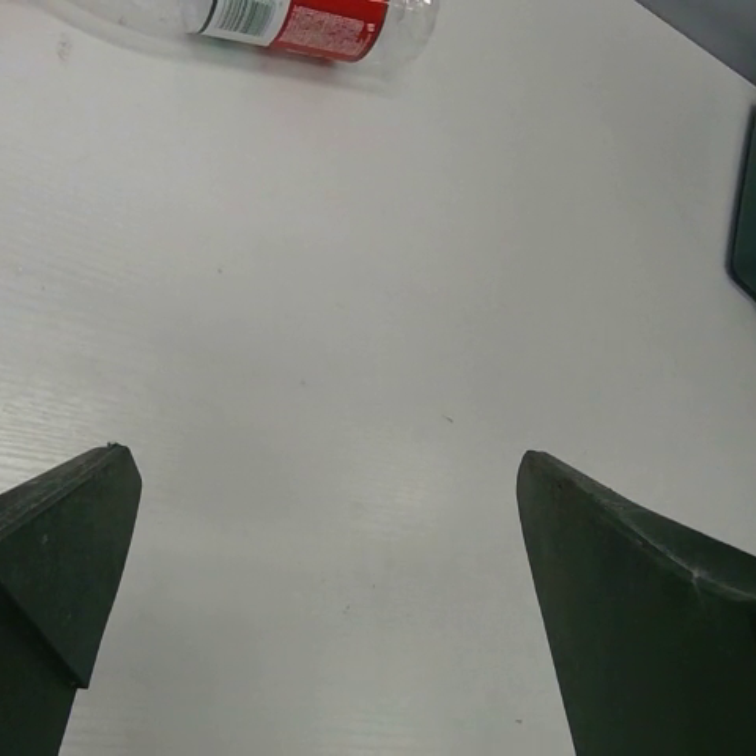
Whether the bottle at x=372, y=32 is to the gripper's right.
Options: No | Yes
Yes

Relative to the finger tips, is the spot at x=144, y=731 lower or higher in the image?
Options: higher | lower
lower

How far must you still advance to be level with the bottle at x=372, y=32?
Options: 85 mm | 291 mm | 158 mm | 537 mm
291 mm

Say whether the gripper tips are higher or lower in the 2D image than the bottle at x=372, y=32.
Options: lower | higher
lower

